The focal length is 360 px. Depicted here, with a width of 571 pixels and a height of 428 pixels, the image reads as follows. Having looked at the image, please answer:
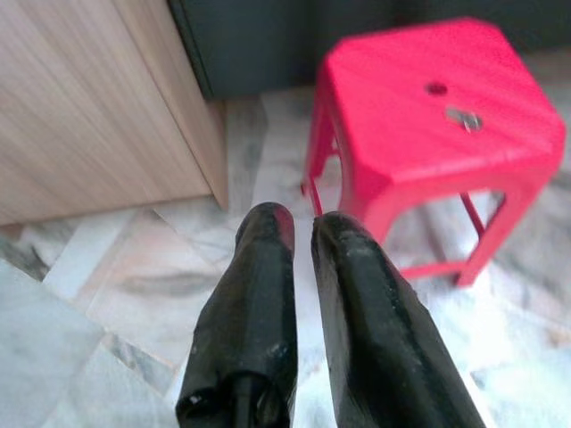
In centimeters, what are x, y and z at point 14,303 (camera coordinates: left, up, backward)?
(64.1, -22.4, -86.4)

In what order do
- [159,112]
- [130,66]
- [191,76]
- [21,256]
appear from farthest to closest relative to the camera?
[21,256], [191,76], [159,112], [130,66]

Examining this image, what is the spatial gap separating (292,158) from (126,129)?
471mm

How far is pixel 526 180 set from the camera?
0.458 metres

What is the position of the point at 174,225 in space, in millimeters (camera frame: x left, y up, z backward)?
(278, -38, -925)

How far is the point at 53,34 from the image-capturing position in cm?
45.8

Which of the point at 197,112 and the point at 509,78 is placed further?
the point at 197,112

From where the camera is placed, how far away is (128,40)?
1.559 feet

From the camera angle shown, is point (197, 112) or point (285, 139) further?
point (285, 139)

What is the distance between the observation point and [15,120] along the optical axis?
58.3cm

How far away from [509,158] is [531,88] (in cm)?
12.4

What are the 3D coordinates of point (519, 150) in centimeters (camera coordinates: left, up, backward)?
(-28.3, 7.2, -42.7)

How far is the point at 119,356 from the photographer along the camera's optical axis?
78.6 cm

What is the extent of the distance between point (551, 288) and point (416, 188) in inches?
23.00

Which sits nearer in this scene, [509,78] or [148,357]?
[509,78]

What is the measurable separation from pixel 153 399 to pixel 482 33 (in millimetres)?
886

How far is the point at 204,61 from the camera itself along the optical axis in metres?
0.719

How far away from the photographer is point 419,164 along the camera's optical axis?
42.5 centimetres

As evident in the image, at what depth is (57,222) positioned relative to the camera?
95.8 cm

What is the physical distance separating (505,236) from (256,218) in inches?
25.32

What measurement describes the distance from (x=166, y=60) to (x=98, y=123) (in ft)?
0.520

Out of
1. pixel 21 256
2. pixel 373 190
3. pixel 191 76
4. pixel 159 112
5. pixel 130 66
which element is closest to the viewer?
pixel 373 190

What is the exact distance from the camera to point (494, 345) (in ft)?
2.398
